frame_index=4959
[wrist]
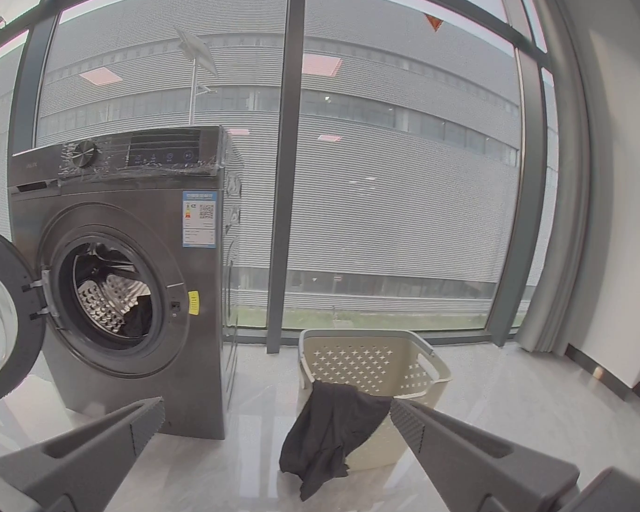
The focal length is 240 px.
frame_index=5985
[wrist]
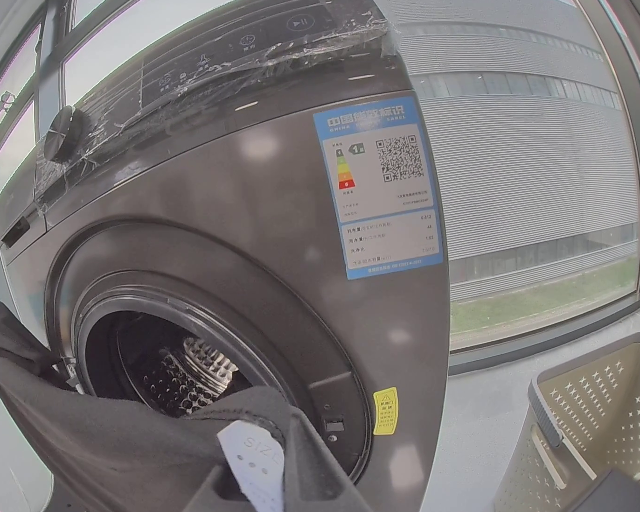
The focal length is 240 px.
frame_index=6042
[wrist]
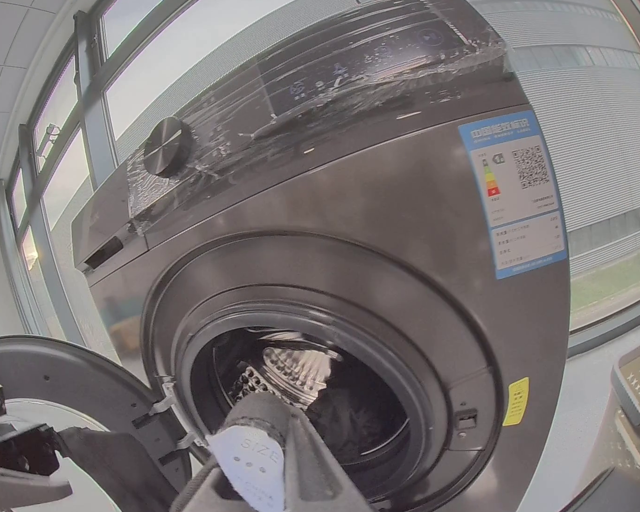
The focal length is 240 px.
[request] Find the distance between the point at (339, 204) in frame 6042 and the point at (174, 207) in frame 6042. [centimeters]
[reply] ~15.7 centimeters
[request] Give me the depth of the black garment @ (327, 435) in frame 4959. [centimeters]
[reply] ~43.4 centimeters
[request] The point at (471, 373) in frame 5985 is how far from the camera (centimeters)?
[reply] ~79.5 centimeters
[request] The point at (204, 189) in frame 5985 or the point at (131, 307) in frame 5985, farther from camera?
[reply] the point at (131, 307) in frame 5985
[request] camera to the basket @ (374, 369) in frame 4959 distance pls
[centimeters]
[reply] ~75.1 centimeters
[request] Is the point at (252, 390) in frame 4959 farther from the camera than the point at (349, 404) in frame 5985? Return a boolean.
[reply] true
